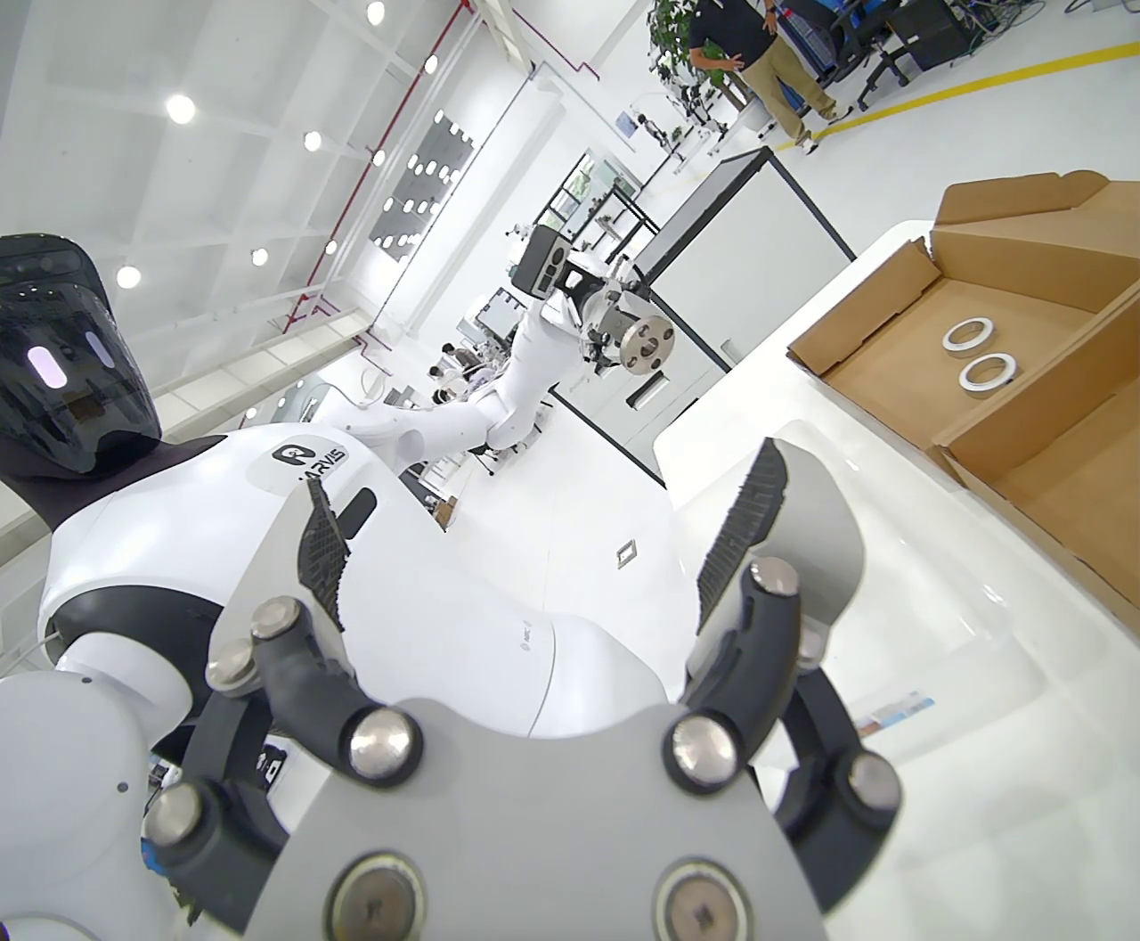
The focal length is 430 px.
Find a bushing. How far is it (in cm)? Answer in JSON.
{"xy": [646, 344], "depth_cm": 38.9}
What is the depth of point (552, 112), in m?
5.08
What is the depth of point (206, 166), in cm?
349.0
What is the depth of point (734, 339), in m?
1.04
